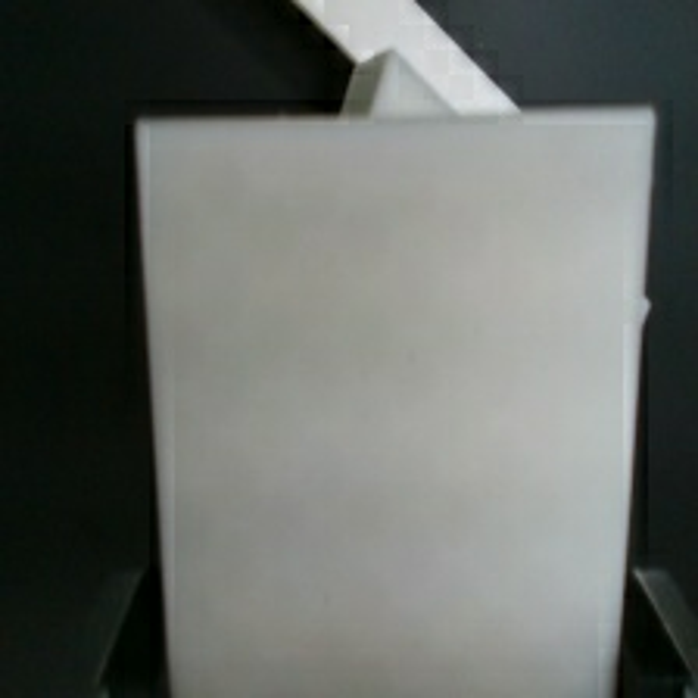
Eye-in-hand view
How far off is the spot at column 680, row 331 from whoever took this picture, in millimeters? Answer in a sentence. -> From the lens, the spot at column 680, row 331 is about 239 millimeters away.
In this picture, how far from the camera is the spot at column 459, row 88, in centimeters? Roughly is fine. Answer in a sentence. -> The spot at column 459, row 88 has a depth from the camera of 19 centimeters.
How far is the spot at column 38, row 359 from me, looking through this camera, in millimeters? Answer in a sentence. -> The range from the camera to the spot at column 38, row 359 is 229 millimeters.
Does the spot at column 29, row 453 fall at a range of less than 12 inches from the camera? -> yes
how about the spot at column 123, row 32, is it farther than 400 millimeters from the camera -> no
